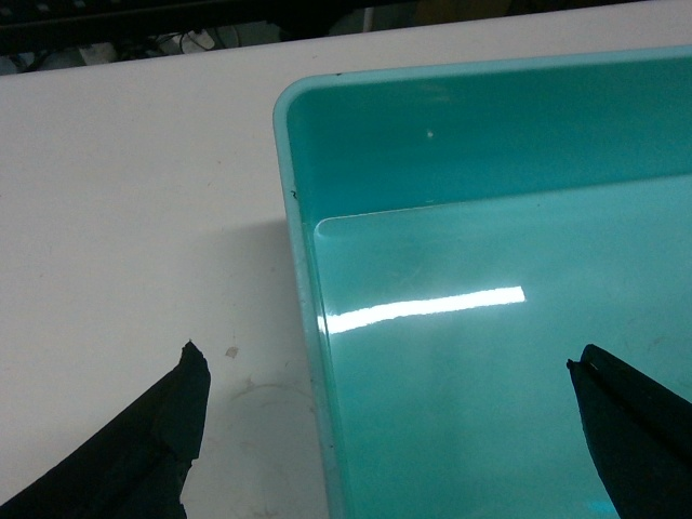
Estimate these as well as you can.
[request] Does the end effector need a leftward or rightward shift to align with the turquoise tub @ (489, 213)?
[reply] Right
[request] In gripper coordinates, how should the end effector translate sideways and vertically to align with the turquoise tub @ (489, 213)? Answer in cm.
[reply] Right: 6.4 cm / down: 2.4 cm
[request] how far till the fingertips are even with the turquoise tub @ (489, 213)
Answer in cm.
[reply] 14.6 cm
